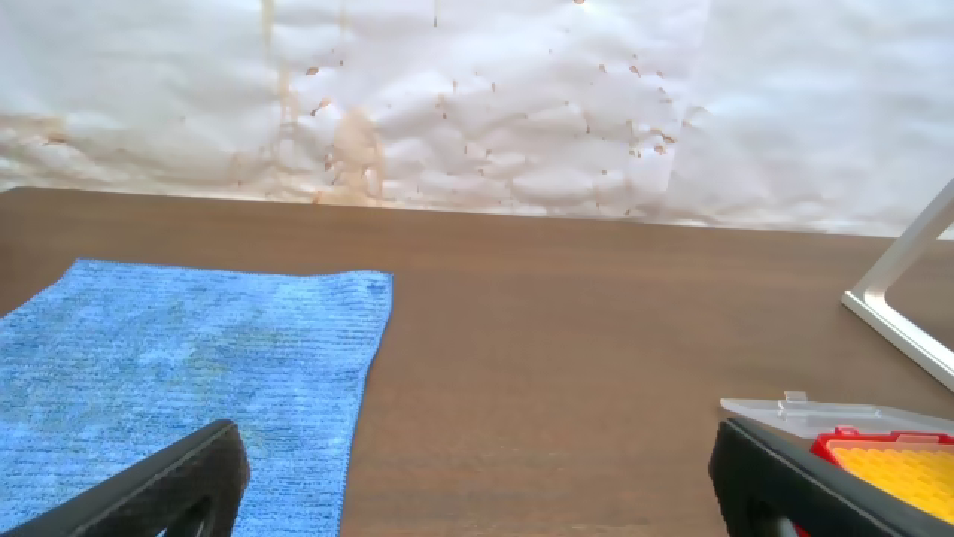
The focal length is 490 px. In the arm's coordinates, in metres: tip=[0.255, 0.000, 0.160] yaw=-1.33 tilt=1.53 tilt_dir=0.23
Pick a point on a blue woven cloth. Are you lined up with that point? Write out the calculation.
Blue woven cloth: pixel (151, 349)
Going straight down, the gripper lands: below the picture
Gap right in the picture ≈ -0.233 m
Gap up in the picture ≈ 0.199 m
Picture right, in the arm's axes = (cos(yaw), sin(yaw)) = (cos(-1.33), sin(-1.33)) = (0.238, -0.971)
Picture up, in the arm's axes = (-sin(yaw), cos(yaw)) = (0.971, 0.238)
Move = gap right × picture right + gap up × picture up = -0.233 × (0.238, -0.971) + 0.199 × (0.971, 0.238) = (0.138, 0.274) m
Goal = tip + move = (0.255, 0.000) + (0.138, 0.274) = (0.393, 0.274) m
Distance to move = √(0.138² + 0.274²) = 0.307 m
Lined up (within 0.02 m)? 0.307 ≥ 0.02, so no
